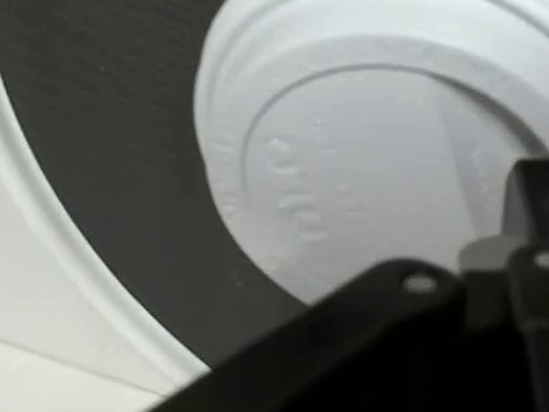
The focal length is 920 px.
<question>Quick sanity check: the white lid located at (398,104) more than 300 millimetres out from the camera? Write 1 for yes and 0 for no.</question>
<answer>0</answer>
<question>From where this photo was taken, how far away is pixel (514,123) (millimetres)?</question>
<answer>The z-distance from the camera to pixel (514,123) is 159 millimetres.</answer>
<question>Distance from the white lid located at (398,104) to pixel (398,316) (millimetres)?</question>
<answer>Taking depth into account, pixel (398,316) and the white lid located at (398,104) are 59 millimetres apart.</answer>
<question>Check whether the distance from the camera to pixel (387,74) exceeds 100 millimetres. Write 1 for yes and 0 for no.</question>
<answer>1</answer>
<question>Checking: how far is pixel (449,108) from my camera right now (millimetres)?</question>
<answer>From where the picture was taken, pixel (449,108) is about 161 millimetres away.</answer>
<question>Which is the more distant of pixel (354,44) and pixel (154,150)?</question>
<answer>Ranking pixel (354,44) and pixel (154,150) by depth, the farther comes out as pixel (154,150).</answer>
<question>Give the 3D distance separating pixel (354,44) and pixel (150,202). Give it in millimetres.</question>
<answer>The straight-line distance between pixel (354,44) and pixel (150,202) is 252 millimetres.</answer>
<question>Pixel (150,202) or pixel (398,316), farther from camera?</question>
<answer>Between pixel (150,202) and pixel (398,316), the greater distance from the camera belongs to pixel (150,202).</answer>
